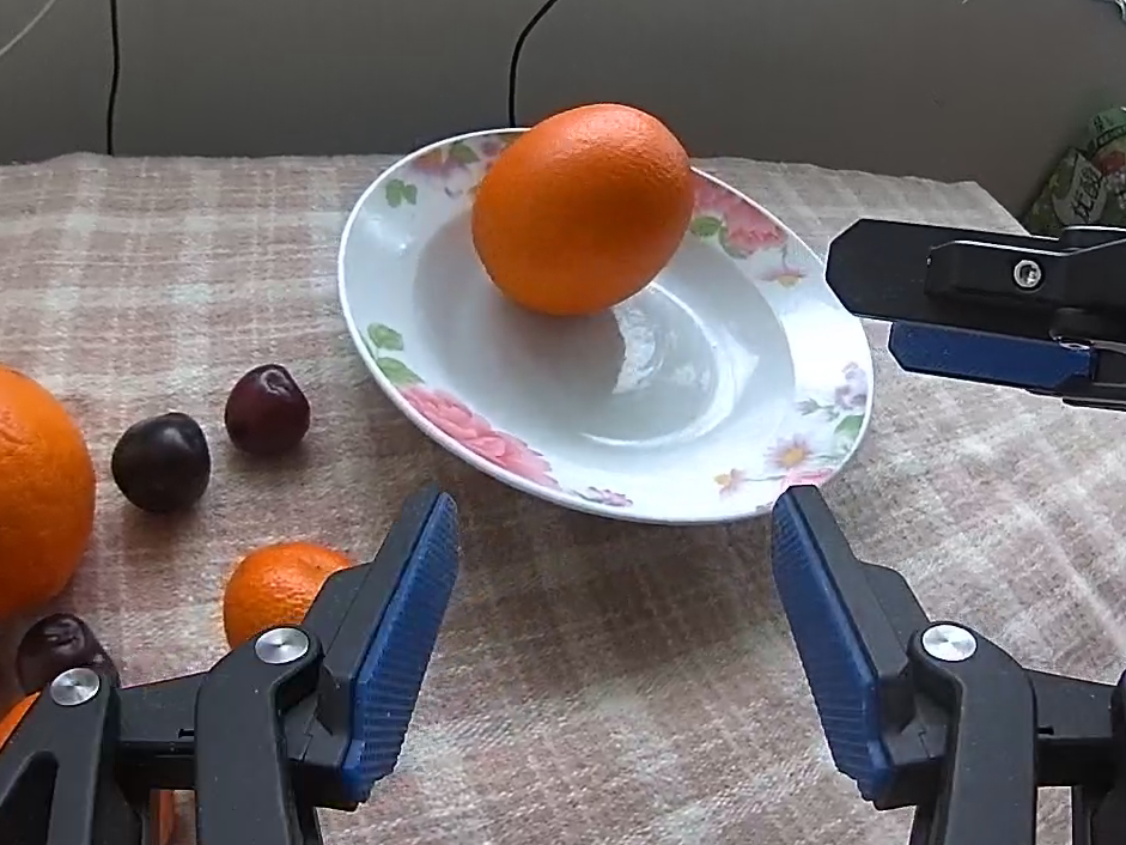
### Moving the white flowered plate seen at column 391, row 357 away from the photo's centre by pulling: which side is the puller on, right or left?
Left.

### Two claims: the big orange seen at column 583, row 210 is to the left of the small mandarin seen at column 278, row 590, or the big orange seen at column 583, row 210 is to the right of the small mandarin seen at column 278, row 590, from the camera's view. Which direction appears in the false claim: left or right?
Left.

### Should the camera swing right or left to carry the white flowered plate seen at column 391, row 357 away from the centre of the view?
Right.

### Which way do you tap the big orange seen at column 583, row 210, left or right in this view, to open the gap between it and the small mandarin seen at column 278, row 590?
Right.

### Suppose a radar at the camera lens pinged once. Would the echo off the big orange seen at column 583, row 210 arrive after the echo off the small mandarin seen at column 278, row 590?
Yes.

